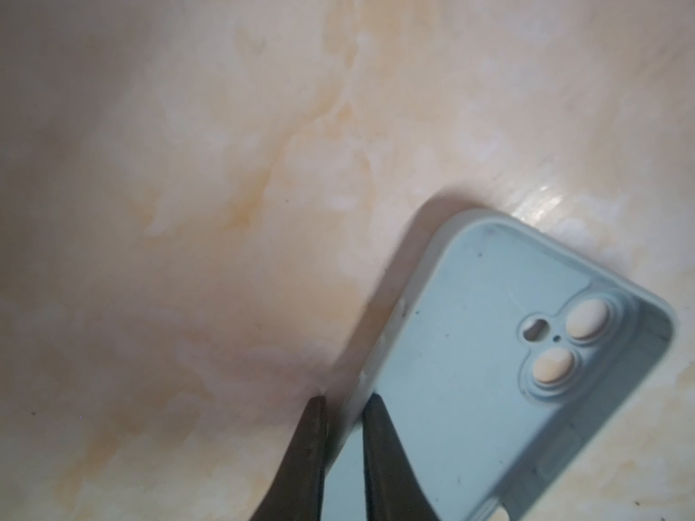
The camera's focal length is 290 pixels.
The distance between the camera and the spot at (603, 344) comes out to 98 millimetres.
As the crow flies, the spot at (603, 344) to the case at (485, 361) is 39 millimetres.
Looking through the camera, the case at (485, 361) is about 96 millimetres away.
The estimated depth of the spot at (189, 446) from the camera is 97 millimetres.
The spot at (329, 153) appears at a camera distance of 71 millimetres.
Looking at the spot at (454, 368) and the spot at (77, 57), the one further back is the spot at (454, 368).
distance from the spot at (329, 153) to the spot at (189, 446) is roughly 99 millimetres
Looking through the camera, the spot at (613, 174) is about 80 millimetres away.
